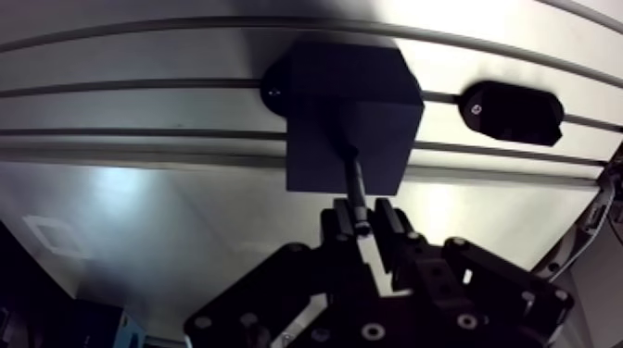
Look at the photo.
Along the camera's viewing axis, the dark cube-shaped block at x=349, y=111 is 18.7 cm out.
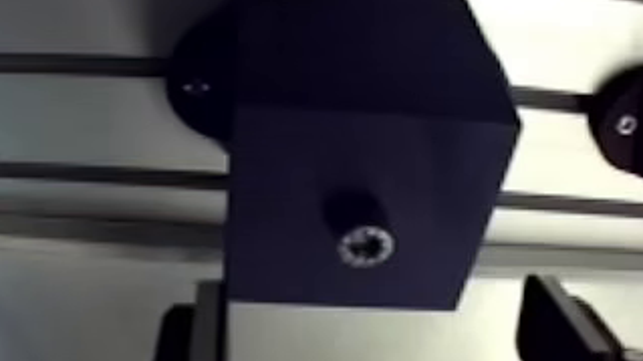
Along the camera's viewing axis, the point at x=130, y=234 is 30.5 cm out.
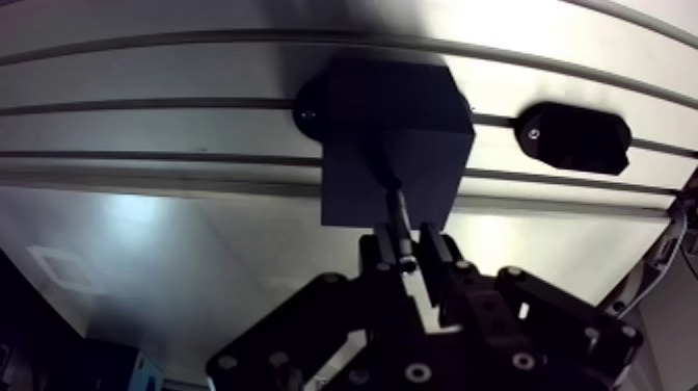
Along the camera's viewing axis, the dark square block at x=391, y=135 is 18.8 cm out.
